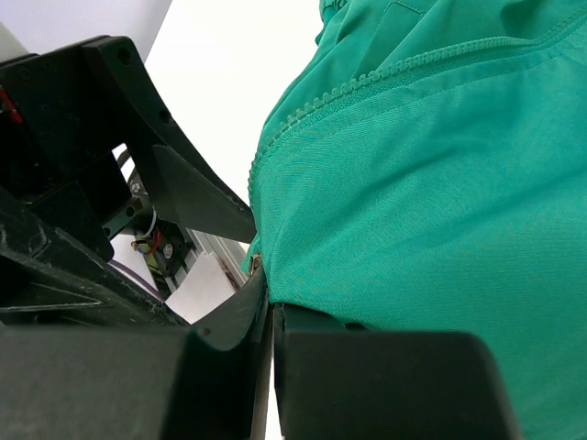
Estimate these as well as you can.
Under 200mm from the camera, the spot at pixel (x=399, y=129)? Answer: yes
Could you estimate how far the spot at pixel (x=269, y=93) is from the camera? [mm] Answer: roughly 408mm
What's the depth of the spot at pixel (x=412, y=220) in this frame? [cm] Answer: roughly 9.6cm
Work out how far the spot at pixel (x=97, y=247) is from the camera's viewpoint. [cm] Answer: roughly 18.6cm
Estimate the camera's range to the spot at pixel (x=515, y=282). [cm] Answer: roughly 9.4cm
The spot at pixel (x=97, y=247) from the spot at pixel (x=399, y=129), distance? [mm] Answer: roughly 161mm
